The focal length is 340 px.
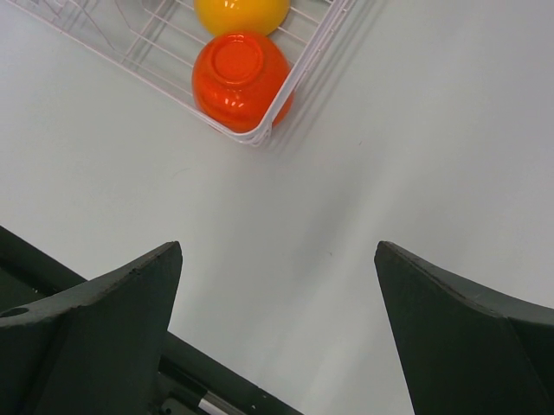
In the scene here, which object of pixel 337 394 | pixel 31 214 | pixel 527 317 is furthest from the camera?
pixel 31 214

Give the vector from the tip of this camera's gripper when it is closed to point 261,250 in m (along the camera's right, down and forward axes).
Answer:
(-0.020, 0.027, 0.224)

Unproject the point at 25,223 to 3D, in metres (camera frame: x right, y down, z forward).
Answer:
(-0.308, 0.016, 0.404)

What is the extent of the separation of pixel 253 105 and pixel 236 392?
299 millimetres

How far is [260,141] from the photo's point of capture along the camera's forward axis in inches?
15.08

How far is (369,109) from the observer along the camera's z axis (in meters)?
0.379

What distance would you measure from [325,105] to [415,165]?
0.120m

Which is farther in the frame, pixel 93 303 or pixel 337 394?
pixel 337 394

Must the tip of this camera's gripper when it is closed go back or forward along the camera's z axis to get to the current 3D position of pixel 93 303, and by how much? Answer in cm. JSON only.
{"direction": "back", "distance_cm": 6.7}

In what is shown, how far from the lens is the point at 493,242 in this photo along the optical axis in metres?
0.350

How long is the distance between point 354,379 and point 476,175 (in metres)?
0.252

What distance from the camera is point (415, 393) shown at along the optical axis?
109mm

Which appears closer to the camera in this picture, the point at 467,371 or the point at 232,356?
the point at 467,371

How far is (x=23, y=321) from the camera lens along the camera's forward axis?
66 mm

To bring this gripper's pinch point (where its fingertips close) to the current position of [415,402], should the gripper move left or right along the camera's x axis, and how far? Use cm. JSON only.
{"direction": "right", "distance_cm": 4.5}

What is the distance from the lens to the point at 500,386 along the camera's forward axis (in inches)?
2.68

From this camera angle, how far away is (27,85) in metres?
0.426

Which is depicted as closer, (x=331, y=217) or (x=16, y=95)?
(x=331, y=217)

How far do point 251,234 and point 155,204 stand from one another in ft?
0.390

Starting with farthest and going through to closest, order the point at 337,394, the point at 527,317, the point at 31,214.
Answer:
the point at 31,214 > the point at 337,394 > the point at 527,317

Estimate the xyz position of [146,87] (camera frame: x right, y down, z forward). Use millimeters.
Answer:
(-163, -149, 409)

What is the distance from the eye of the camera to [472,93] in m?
0.369

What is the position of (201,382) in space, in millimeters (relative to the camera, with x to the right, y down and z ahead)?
(-87, 188, 367)

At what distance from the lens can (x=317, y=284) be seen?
1.192 ft

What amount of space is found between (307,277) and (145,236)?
0.191 m

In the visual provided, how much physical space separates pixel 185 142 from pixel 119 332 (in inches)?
13.01

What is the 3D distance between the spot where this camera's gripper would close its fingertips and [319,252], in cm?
22.3
